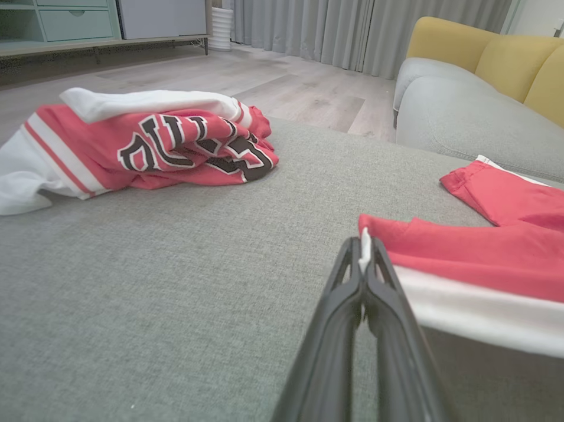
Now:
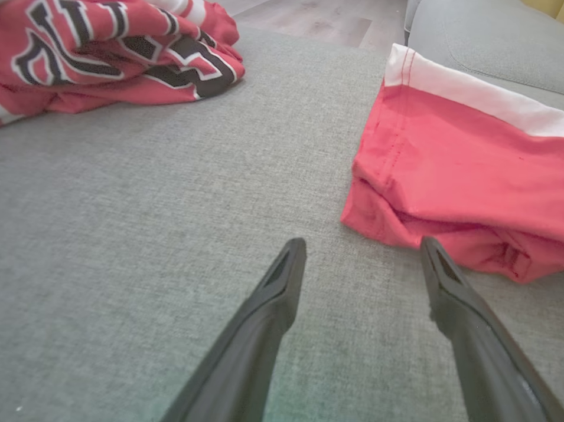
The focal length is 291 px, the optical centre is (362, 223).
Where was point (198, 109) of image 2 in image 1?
[246, 190]
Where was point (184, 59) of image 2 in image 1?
[238, 154]
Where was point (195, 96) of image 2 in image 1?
[243, 180]
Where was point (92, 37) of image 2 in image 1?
[183, 141]
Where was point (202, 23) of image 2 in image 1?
[249, 126]
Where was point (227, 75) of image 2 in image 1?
[267, 165]
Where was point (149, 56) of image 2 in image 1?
[212, 150]
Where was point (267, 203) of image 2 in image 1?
[303, 262]
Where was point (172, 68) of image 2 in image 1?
[226, 158]
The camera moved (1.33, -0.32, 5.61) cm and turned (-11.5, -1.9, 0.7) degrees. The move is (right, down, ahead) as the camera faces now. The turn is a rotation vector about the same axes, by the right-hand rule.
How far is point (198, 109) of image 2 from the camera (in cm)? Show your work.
Same point in image 1: (246, 190)
Lens distortion: small
Corrected for the turn = (246, 190) rotated by (11.5, 1.9, -0.7) degrees = (252, 131)
Shift in x = 252 − 198 = 54 px
Pixels from centre = 252 − 362 = -110 px
Depth = (focal length × move right − pixels from centre × move ahead) / shift = (291 × 1.33 − (-110) × 5.61) / 54 = (387.03 − (-617.1)) / 54 = 1004.13 / 54 = 18.6 cm
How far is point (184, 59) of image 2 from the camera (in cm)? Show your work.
Same point in image 1: (238, 154)
Lens distortion: too large to triangulate
Estimated depth ≈ 17.9 cm
